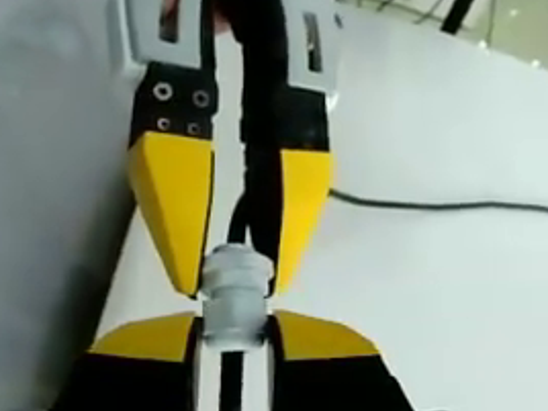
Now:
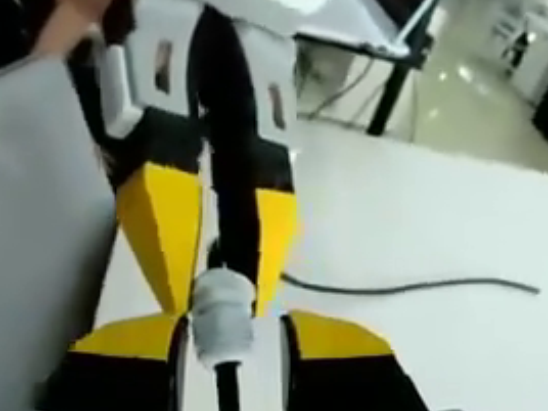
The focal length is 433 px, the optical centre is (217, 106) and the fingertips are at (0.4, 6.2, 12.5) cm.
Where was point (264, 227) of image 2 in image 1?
[288, 196]
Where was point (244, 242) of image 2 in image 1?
[267, 209]
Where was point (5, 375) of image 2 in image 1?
[38, 281]
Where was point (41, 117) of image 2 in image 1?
[80, 7]
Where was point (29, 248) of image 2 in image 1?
[68, 145]
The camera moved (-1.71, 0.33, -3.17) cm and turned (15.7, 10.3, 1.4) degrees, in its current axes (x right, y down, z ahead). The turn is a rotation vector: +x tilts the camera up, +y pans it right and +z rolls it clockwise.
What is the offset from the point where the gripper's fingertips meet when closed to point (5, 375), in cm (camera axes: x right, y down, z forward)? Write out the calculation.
In image 1: (38, 281)
Lens distortion: too large to triangulate
Depth by eye ~ 23.4 cm
Right of the camera ~ -14.9 cm
Down from the camera ~ 18.9 cm
From the fingertips = (right, down, depth) - fingertips = (-14.9, 18.9, 23.4) - (0.4, 6.2, 12.5) = (-15.3, 12.7, 10.9) cm
Between the fingers? no
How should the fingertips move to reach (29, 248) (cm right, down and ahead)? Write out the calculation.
In image 1: (68, 145)
Lens distortion: too large to triangulate
Depth by eye ~ 29.8 cm
Right of the camera ~ -14.5 cm
Down from the camera ~ 10.9 cm
From the fingertips = (right, down, depth) - fingertips = (-14.5, 10.9, 29.8) - (0.4, 6.2, 12.5) = (-14.9, 4.7, 17.3) cm
Between the fingers? no
